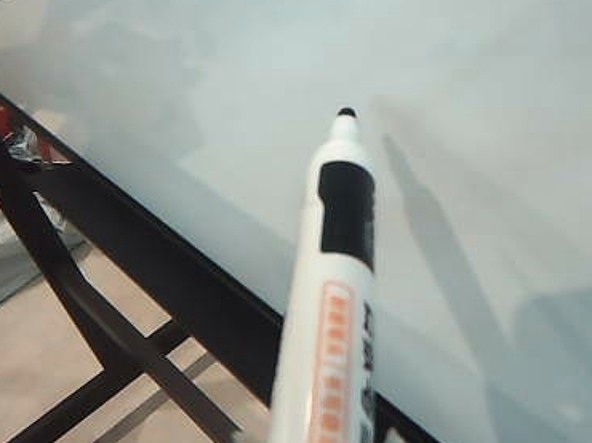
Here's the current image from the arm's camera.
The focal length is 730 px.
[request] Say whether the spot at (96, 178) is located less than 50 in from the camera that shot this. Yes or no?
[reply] Yes.
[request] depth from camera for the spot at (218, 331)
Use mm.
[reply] Roughly 415 mm.
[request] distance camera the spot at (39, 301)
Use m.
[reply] Roughly 1.717 m.
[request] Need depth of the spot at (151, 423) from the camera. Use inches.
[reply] Roughly 54.7 in.
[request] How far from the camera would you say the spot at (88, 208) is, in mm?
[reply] Roughly 527 mm.
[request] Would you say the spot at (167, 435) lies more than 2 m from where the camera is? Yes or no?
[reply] No.
